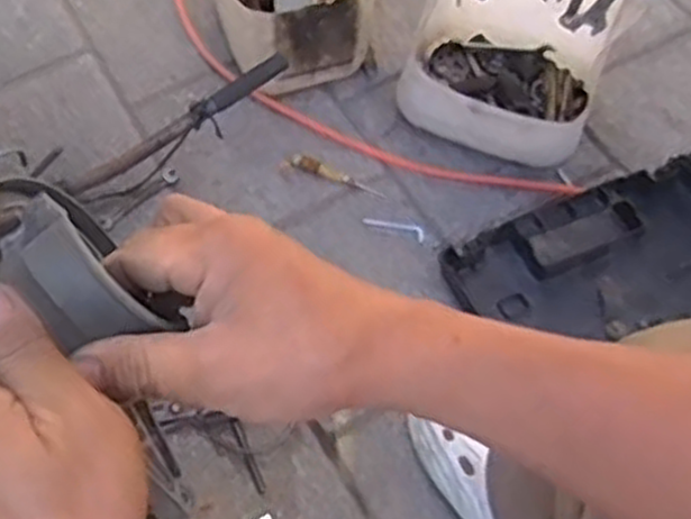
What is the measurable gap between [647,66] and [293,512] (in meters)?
0.797

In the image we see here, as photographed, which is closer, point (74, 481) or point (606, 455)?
point (74, 481)

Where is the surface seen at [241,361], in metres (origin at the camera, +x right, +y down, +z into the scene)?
(-0.042, 0.039, 0.340)

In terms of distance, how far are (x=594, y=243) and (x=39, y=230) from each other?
2.703 feet

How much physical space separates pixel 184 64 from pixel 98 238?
72.3 cm

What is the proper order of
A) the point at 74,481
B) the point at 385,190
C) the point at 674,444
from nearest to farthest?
the point at 74,481
the point at 674,444
the point at 385,190

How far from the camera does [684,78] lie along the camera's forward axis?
1.242 metres

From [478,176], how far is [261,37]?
0.319 meters

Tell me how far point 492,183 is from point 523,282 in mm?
145

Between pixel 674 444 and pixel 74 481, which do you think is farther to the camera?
pixel 674 444

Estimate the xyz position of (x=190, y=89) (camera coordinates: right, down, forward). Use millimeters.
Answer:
(-204, -224, 1105)

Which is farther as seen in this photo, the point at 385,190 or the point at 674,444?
the point at 385,190

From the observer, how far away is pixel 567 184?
3.647ft

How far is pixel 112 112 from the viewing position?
1074 millimetres

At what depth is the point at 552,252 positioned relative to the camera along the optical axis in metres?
1.072

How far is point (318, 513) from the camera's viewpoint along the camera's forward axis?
35.05 inches

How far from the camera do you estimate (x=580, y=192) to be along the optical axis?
43.11 inches

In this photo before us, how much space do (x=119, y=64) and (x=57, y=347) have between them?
2.806 feet

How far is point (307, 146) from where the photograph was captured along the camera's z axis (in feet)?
3.550

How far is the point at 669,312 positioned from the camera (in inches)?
39.81

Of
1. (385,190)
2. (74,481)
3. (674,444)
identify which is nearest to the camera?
(74,481)

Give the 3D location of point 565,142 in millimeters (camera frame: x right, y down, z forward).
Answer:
(255, -142, 1074)

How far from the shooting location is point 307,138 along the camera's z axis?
1086 millimetres
